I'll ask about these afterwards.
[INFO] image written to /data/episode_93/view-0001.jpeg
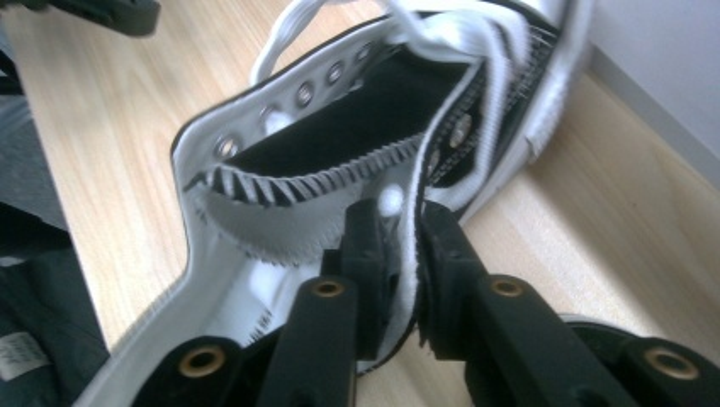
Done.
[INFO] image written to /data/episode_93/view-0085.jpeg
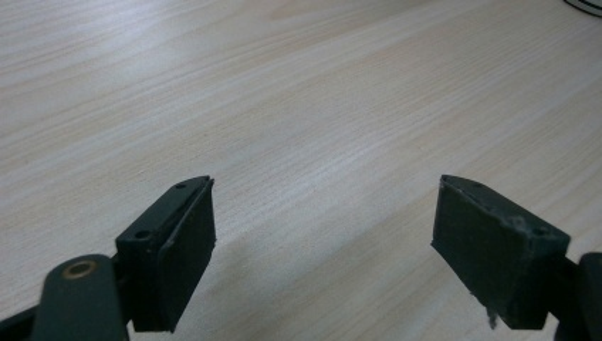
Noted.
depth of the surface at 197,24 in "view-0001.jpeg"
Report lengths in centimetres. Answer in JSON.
{"answer_cm": 22.2}
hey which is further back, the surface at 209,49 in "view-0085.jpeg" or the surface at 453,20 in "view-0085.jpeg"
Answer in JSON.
{"answer": "surface at 453,20 in \"view-0085.jpeg\""}
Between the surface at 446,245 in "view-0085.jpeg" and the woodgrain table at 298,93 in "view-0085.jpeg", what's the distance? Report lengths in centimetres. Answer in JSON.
{"answer_cm": 10.3}
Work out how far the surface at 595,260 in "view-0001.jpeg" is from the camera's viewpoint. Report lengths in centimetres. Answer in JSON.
{"answer_cm": 15.2}
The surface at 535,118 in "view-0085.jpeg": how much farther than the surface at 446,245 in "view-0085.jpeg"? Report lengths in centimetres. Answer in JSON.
{"answer_cm": 7.4}
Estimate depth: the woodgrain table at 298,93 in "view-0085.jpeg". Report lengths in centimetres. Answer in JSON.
{"answer_cm": 16.0}
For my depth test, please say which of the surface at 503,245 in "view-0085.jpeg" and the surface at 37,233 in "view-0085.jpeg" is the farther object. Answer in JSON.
{"answer": "surface at 37,233 in \"view-0085.jpeg\""}
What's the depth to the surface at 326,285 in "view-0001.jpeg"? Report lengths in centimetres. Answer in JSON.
{"answer_cm": 7.2}
